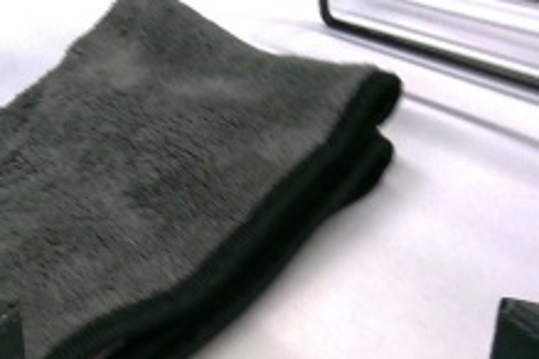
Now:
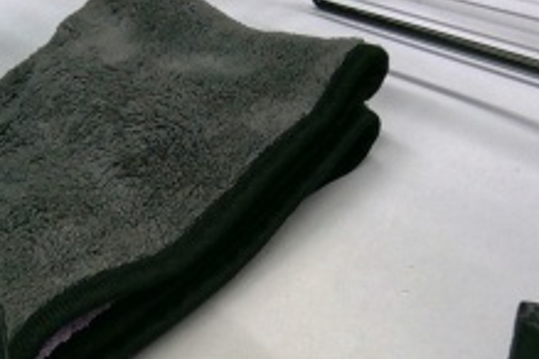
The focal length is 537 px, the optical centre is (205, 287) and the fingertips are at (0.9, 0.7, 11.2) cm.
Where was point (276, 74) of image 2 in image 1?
[288, 101]
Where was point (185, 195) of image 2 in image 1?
[198, 227]
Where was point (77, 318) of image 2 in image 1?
[91, 356]
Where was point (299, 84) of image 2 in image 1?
[311, 111]
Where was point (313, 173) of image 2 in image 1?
[327, 202]
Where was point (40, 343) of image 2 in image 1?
out of view
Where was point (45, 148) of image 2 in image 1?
[56, 176]
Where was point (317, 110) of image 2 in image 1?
[331, 140]
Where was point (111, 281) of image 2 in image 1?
[125, 318]
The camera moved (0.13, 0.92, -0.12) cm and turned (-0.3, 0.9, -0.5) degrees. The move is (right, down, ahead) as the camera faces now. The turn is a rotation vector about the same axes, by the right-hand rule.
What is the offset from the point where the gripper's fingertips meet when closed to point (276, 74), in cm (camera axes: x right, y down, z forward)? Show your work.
Match in image 1: (288, 101)
Lens distortion: small
With the camera's turn undone = (288, 101) rotated by (0.3, -0.9, 0.5) degrees = (281, 99)
Parallax in y = 99 - 74 = 25 px
Pixels from centre = 99 - 287 = -188 px
Depth = (focal length * move down - pixels from centre * move ahead) / parallax = (537 * 0.92 - (-188) * (-0.12)) / 25 = (494.04 - 22.56) / 25 = 471.48 / 25 = 18.9 cm
Right of the camera = (x - centre x) * depth / focal length = (276 - 205) * 18.9 / 537 = 2.5 cm
Down from the camera = (y - centre y) * depth / focal length = (74 - 287) * 18.9 / 537 = -7.5 cm
From the fingertips = (right, down, depth) - fingertips = (2.5, -7.5, 18.9) - (0.9, 0.7, 11.2) = (1.6, -8.2, 7.7) cm
Between the fingers? no
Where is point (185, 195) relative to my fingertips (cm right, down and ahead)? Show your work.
Match in image 1: (198, 227)
Lens distortion: small
With the camera's turn undone = (198, 227) rotated by (0.3, -0.9, 0.5) degrees = (190, 224)
Parallax in y = 224 - 195 = 29 px
Pixels from centre = 224 - 287 = -63 px
Depth = (focal length * move down - pixels from centre * move ahead) / parallax = (537 * 0.92 - (-63) * (-0.12)) / 29 = (494.04 - 7.56) / 29 = 486.48 / 29 = 16.8 cm
Right of the camera = (x - centre x) * depth / focal length = (185 - 205) * 16.8 / 537 = -0.6 cm
Down from the camera = (y - centre y) * depth / focal length = (195 - 287) * 16.8 / 537 = -2.9 cm
From the fingertips = (right, down, depth) - fingertips = (-0.6, -2.9, 16.8) - (0.9, 0.7, 11.2) = (-1.5, -3.6, 5.6) cm
Between the fingers? no
